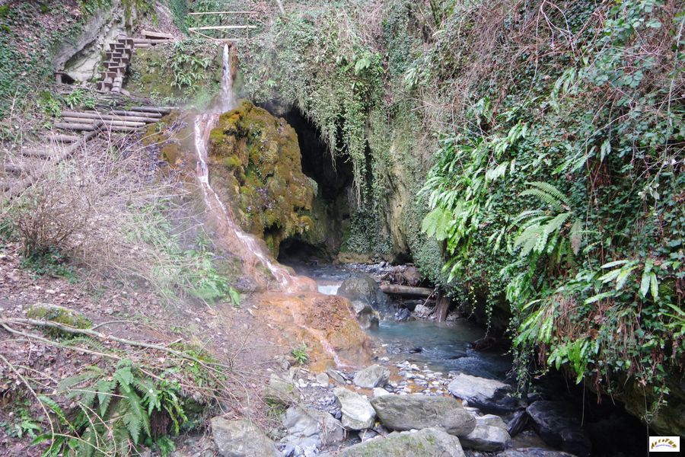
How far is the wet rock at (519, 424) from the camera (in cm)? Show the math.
Edge pixels: (526, 412), (509, 434)
Actual span ≈ 36.0 cm
Apparent span = √((526 - 509)² + (434 - 412)²) = 28 px
Focal length ≈ 430 px
Distance from the camera = focal length × actual span / apparent span = 430 × 36.0 / 28 = 552.9 cm
